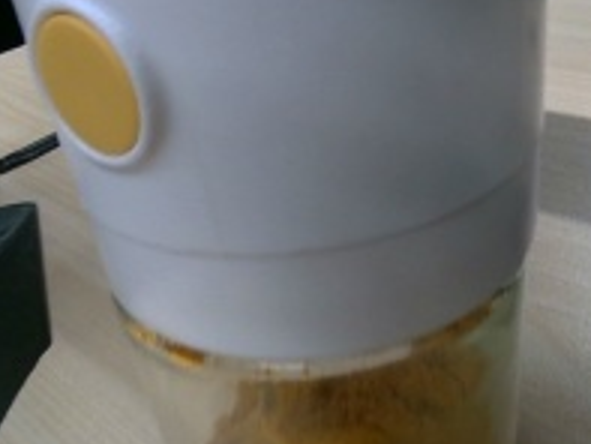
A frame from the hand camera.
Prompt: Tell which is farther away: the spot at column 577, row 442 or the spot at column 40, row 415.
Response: the spot at column 40, row 415

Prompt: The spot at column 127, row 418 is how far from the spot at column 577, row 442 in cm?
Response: 12.6 centimetres

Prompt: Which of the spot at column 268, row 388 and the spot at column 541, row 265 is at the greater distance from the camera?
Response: the spot at column 541, row 265

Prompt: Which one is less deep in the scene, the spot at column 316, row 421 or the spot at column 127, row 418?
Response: the spot at column 316, row 421

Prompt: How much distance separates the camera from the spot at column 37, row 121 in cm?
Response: 40.4 centimetres

